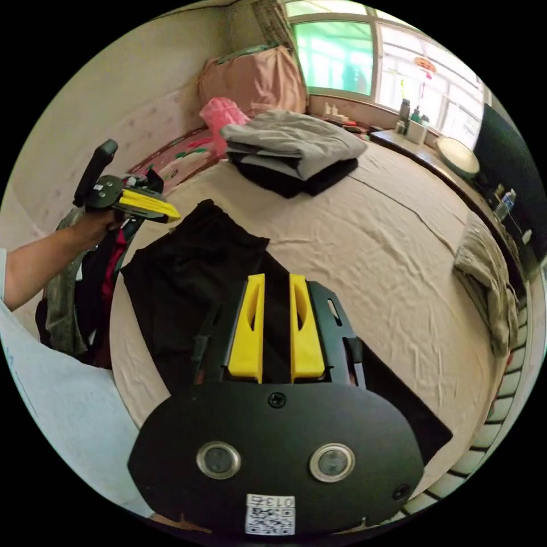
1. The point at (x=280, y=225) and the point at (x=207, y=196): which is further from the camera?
point at (x=207, y=196)
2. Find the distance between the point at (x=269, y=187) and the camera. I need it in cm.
36
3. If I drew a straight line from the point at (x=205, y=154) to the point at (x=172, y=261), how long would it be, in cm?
93
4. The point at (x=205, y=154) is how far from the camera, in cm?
78
